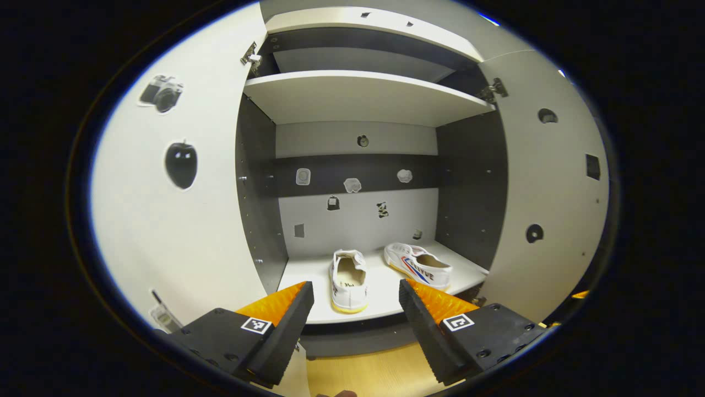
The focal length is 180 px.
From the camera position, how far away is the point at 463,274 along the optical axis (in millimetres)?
319

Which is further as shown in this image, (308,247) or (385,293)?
(308,247)

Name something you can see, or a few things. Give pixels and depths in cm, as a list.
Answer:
- back wall (352, 220): 48.4 cm

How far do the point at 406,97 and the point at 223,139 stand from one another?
33.3 cm

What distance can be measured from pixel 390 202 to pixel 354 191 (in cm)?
11.2

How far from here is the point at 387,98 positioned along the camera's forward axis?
29.8 centimetres

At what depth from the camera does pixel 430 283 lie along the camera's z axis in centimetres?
28.1

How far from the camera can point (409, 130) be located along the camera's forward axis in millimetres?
477

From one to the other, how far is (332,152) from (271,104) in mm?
213

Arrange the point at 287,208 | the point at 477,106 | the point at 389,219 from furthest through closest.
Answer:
the point at 389,219
the point at 287,208
the point at 477,106

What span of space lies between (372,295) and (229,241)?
0.931 ft

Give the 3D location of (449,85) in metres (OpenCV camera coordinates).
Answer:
(0.287, -0.384, 0.353)

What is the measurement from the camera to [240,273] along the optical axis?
0.524 ft

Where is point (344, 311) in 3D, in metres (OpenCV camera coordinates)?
(-0.013, 0.219, 0.248)

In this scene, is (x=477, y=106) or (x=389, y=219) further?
(x=389, y=219)

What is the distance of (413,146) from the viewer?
1.596 ft

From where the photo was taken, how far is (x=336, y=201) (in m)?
0.466

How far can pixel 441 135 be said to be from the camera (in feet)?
1.551
